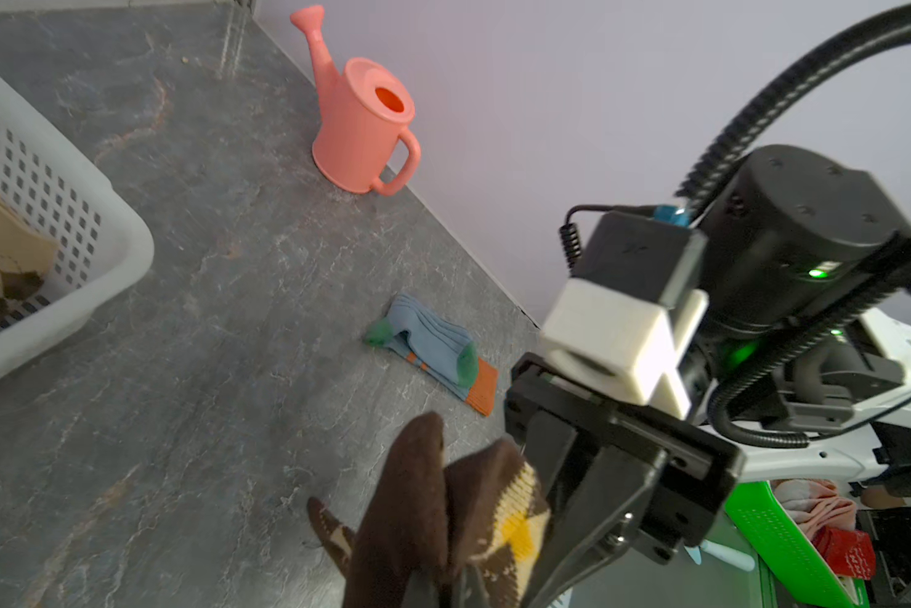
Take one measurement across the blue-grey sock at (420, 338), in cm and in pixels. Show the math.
Physical span ≈ 13.9 cm
Edge pixels: (382, 316), (477, 372)
Span in the image = √((477 − 382)² + (372 − 316)²) = 110 px
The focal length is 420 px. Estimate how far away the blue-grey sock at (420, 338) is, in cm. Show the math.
Depth = focal length × physical span / span in the image = 420 × 13.9 / 110 = 53.1 cm
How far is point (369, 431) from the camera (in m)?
0.44
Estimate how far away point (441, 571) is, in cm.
8.6
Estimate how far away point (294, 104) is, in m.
0.58
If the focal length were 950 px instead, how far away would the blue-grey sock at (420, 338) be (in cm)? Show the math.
Depth = focal length × physical span / span in the image = 950 × 13.9 / 110 = 120.0 cm
